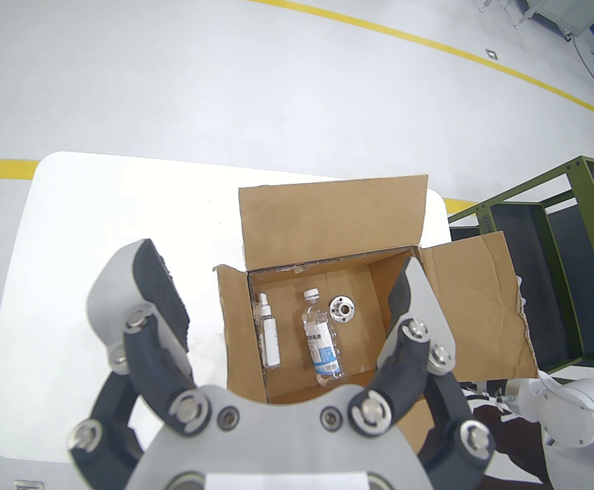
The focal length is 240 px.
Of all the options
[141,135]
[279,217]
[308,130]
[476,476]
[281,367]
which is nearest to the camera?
[476,476]

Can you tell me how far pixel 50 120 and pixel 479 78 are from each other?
305.1cm

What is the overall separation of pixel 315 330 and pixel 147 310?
1.306 ft

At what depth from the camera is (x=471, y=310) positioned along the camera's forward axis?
396mm

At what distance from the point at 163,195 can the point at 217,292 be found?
24.2cm

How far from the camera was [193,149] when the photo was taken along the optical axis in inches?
47.46

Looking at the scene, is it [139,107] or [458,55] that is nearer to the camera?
[139,107]

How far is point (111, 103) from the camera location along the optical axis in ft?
3.76

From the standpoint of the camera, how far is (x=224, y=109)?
1.31 meters

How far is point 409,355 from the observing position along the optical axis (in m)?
0.08

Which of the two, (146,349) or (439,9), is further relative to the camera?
(439,9)

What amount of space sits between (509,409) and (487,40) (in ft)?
10.98

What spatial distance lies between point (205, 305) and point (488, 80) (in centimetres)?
289.7

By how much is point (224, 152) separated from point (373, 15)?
1.80m

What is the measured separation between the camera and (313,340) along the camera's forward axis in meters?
0.45

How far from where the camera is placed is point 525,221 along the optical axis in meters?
1.03

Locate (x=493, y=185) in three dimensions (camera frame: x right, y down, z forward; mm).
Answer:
(1375, -415, 1711)

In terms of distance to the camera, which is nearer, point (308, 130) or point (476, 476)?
point (476, 476)

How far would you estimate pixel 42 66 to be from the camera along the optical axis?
109.1cm

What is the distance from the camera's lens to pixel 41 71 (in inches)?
42.63

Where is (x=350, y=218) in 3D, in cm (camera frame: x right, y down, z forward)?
(7.9, -3.9, 36.1)

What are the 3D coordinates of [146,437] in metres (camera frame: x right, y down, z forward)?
(-0.264, 0.340, 0.390)

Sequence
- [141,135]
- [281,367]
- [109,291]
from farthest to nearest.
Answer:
[141,135], [281,367], [109,291]
